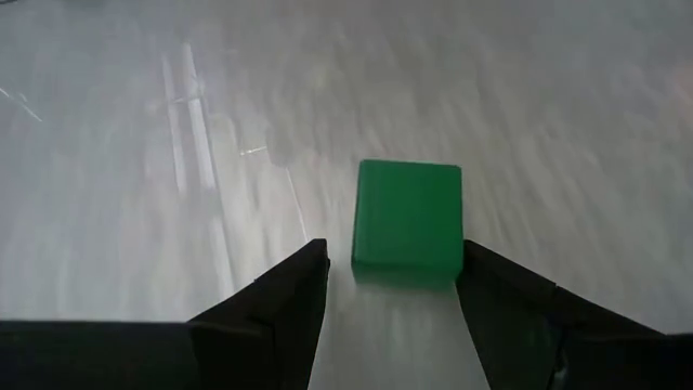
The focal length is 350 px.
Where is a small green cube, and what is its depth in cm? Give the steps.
Position in the image: (407, 223)
Edge pixels: (355, 218), (461, 225)
Span in the image = √((461 − 355)² + (225 − 218)²) = 106 px
True span ≈ 2.9 cm
Depth = focal length × true span ÷ span in the image = 350 × 2.9 ÷ 106 = 9.6 cm
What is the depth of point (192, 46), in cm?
16.6
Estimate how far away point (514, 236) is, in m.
0.128
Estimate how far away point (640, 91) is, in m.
0.149
